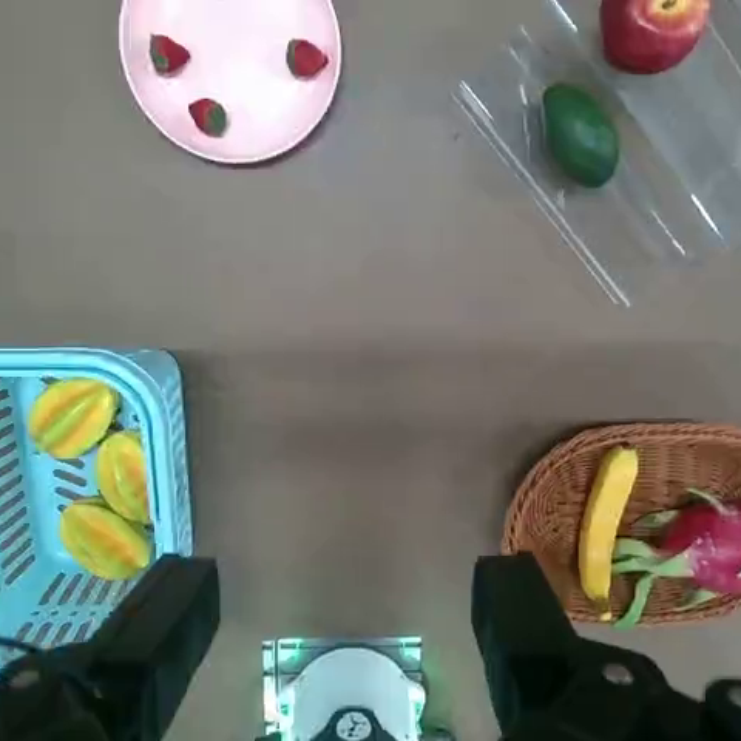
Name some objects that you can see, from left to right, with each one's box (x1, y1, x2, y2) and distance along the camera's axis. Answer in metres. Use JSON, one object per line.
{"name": "pink plate", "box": [119, 0, 341, 164], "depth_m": 0.552}
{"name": "red strawberry", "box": [150, 34, 190, 76], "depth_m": 0.534}
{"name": "red strawberry", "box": [188, 99, 227, 137], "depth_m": 0.553}
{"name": "red strawberry", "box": [286, 39, 329, 79], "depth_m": 0.542}
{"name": "green avocado", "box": [542, 83, 619, 188], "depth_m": 0.521}
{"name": "yellow banana", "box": [579, 448, 639, 621], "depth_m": 0.638}

